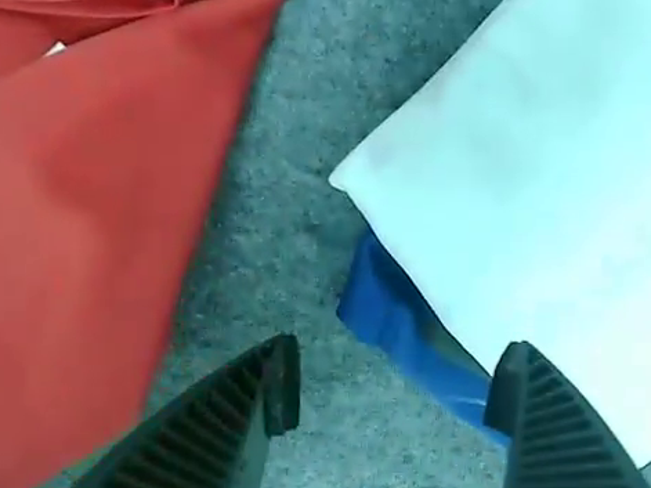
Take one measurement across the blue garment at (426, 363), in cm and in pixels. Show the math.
True size ~ 8.4 cm
Opposite edges: (351, 269), (482, 432)
Size in the image = sqrt((482 - 351)**2 + (432 - 269)**2) = 209 px
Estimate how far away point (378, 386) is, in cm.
25.9
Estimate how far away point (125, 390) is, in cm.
24.1
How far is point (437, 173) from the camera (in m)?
0.18
